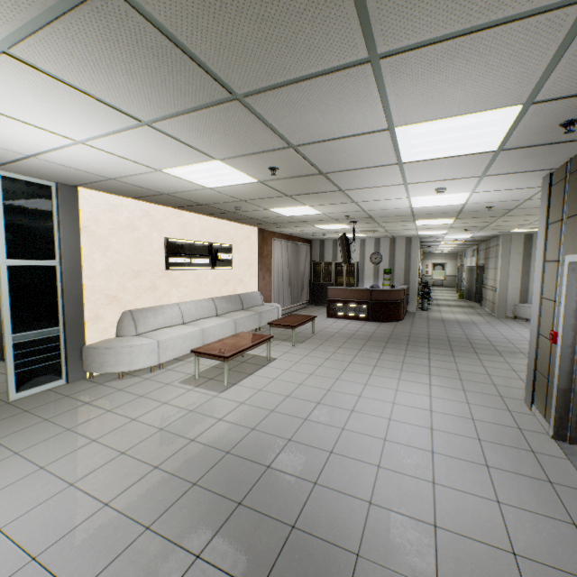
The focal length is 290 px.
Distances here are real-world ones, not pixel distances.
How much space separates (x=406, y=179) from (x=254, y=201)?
9.42 ft

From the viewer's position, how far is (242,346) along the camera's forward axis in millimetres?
5250

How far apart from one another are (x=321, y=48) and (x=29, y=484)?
13.8ft

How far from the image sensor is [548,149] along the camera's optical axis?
121 inches

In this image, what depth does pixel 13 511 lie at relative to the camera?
2354 millimetres

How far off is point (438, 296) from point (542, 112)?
1920 centimetres

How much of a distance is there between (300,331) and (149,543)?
22.6ft

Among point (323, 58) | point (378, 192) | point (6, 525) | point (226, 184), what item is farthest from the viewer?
point (378, 192)

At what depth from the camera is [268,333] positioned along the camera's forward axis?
856 cm

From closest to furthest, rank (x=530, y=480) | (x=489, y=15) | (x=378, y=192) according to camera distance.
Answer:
(x=489, y=15), (x=530, y=480), (x=378, y=192)

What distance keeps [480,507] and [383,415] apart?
60.3 inches

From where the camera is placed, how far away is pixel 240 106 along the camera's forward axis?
2.32 metres

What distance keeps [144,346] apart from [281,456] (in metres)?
3.36

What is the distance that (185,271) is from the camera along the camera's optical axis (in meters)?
7.11

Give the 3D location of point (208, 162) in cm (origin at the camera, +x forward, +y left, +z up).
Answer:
(361, 100, 157)

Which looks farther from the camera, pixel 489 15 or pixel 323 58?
pixel 323 58

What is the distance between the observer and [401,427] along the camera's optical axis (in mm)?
3633

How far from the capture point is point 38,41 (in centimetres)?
165

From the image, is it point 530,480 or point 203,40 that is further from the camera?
point 530,480

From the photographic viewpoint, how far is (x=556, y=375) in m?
3.38

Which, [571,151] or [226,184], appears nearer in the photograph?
[571,151]

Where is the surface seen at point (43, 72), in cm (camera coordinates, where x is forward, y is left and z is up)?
(194, 164, 145)

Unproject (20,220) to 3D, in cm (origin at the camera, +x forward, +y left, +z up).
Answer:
(425, 395, 100)
